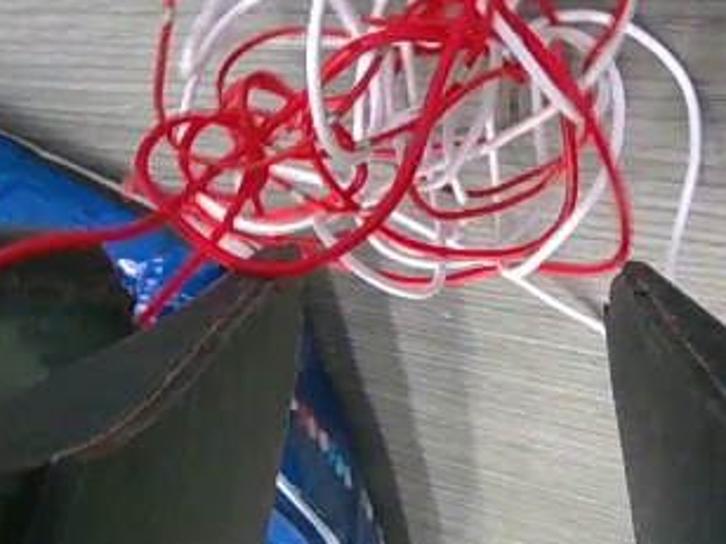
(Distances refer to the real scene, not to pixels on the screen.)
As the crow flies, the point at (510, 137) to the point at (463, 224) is 3.1 cm.
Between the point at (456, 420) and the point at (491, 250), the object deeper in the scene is the point at (456, 420).
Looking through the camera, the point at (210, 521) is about 10.6 cm away.
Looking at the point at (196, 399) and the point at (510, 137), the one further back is the point at (510, 137).
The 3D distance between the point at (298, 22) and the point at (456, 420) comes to 11.3 cm.
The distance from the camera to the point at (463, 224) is 20.1 cm.
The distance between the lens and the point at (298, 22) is 19.2 cm.
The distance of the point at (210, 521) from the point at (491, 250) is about 10.4 cm.
